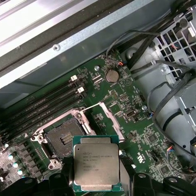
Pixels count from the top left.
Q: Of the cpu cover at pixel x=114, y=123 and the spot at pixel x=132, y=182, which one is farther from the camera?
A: The cpu cover at pixel x=114, y=123 lies farther out.
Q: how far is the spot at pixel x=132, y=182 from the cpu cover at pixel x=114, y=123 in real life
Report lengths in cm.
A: The distance is about 16.0 centimeters.
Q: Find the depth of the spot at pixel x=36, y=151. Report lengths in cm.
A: Roughly 25.5 centimeters.
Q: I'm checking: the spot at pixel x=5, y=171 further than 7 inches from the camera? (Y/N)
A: Y
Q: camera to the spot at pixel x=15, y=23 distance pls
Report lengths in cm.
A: Close to 26.5 centimeters.
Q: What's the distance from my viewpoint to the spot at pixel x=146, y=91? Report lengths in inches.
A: 11.2 inches from the camera.
